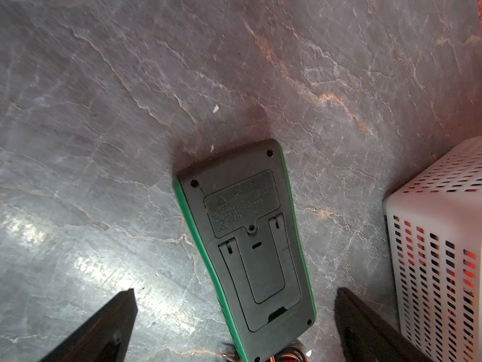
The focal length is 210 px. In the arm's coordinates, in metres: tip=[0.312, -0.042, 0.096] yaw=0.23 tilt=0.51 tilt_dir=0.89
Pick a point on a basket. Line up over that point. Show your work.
Basket: at (438, 204)
Spot straight below the gripper: (202, 246)
Offset right in the image ≈ 0.228 m
Offset up in the image ≈ 0.010 m
Image right, in the arm's axes = (cos(yaw), sin(yaw)) = (cos(0.23), sin(0.23)) = (0.974, 0.228)
Image up, in the arm's axes = (-sin(yaw), cos(yaw)) = (-0.228, 0.974)
Move = offset right · image right + offset up · image up = 0.228 · (0.974, 0.228) + 0.010 · (-0.228, 0.974) = (0.220, 0.062) m
Target = tip + move = (0.312, -0.042) + (0.220, 0.062) = (0.532, 0.020) m
Distance to move = √(0.220² + 0.062²) = 0.229 m
Lined up to begin with (within 0.02 m)? 0.229 ≥ 0.02, so no
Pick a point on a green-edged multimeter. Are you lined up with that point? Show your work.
Green-edged multimeter: at (246, 242)
Spot straight below the gripper: (202, 246)
Offset right in the image ≈ 0.034 m
Offset up in the image ≈ -0.003 m
Image right, in the arm's axes = (cos(yaw), sin(yaw)) = (cos(0.23), sin(0.23)) = (0.974, 0.228)
Image up, in the arm's axes = (-sin(yaw), cos(yaw)) = (-0.228, 0.974)
Move = offset right · image right + offset up · image up = 0.034 · (0.974, 0.228) + (-0.003) · (-0.228, 0.974) = (0.034, 0.005) m
Target = tip + move = (0.312, -0.042) + (0.034, 0.005) = (0.346, -0.037) m
Distance to move = √(0.034² + 0.005²) = 0.034 m
Lined up (within 0.02 m)? 0.034 ≥ 0.02, so no
